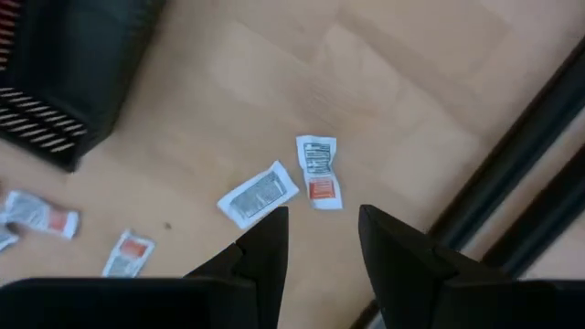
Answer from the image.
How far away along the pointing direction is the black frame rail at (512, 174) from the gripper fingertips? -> 102 mm
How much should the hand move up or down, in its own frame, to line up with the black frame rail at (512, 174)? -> Down 25 mm
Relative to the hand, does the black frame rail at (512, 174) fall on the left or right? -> Right
